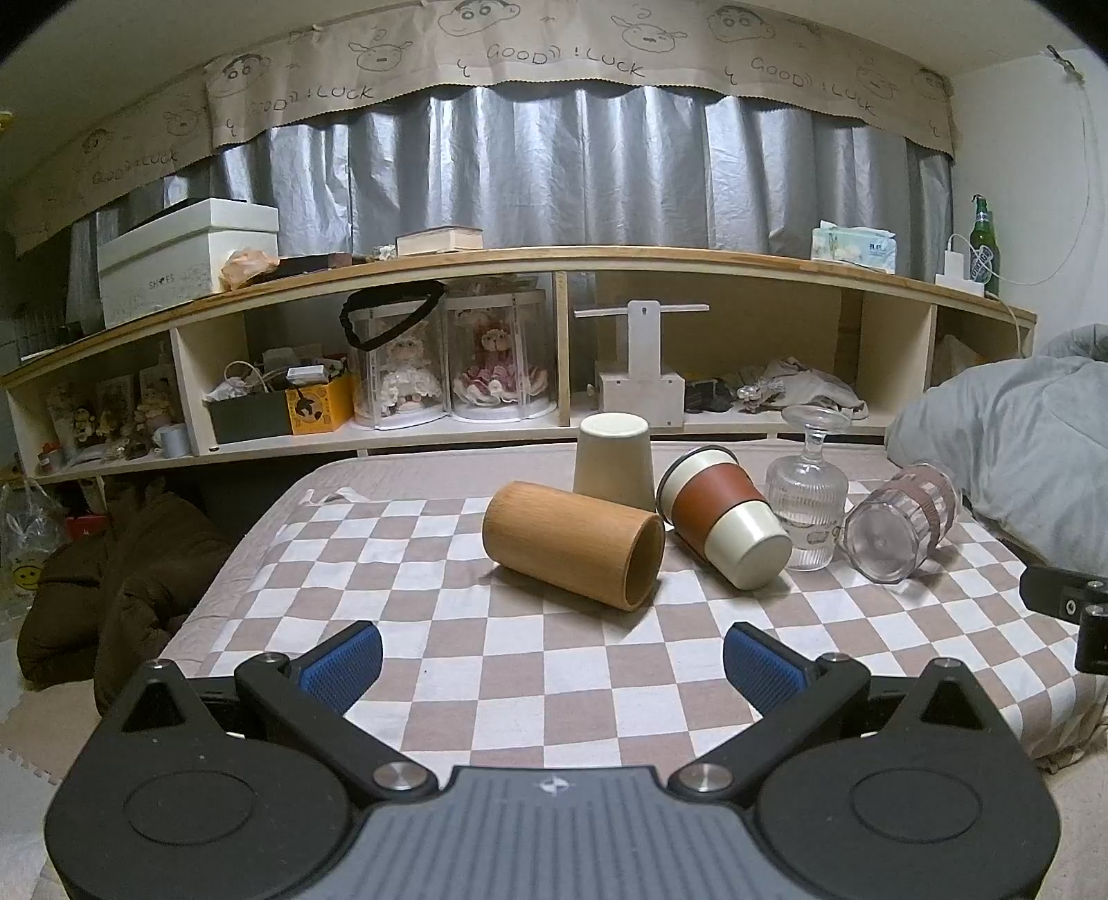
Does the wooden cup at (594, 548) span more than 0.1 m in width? no
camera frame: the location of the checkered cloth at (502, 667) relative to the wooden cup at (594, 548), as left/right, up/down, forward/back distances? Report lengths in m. left 0.061, down 0.076 and back 0.021
